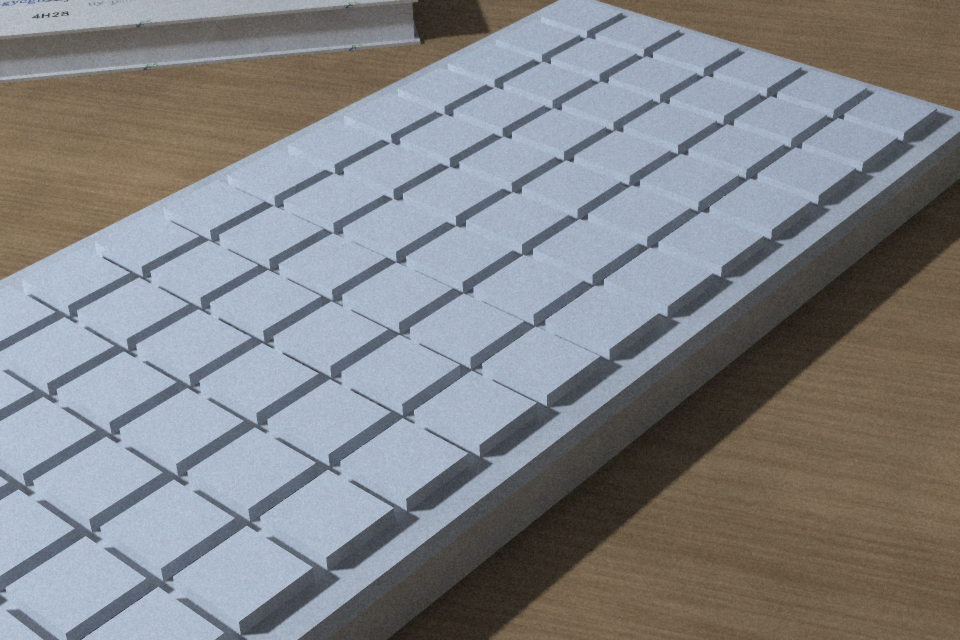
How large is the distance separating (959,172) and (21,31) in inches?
10.07

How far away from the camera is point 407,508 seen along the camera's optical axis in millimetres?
275

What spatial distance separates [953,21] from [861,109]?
0.332ft

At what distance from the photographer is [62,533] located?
0.268 metres

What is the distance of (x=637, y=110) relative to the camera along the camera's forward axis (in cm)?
39.3

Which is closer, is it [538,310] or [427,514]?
[427,514]

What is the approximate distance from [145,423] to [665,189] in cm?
13.1

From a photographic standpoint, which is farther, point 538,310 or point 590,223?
point 590,223

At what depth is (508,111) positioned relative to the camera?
1.289ft

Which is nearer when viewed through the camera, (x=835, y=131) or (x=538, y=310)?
(x=538, y=310)

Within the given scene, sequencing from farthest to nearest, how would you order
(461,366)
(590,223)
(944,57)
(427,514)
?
(944,57)
(590,223)
(461,366)
(427,514)

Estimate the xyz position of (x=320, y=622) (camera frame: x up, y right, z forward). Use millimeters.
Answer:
(-48, -25, 254)

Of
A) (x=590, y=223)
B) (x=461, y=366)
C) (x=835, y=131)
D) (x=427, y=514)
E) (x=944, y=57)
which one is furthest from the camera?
(x=944, y=57)

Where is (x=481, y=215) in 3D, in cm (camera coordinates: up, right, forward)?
(2.3, 0.0, 35.2)

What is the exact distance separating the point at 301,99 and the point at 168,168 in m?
0.049

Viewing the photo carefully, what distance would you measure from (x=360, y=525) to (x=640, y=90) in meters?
0.173

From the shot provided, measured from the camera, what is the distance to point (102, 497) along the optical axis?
27.6cm

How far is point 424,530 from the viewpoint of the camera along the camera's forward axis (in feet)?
0.889

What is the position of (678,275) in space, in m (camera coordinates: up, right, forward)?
(0.009, 0.041, 0.329)

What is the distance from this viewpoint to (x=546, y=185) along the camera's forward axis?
1.187ft

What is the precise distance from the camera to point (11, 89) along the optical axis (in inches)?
17.72

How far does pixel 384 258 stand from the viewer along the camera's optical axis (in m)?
0.338

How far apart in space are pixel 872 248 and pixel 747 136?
0.040 m
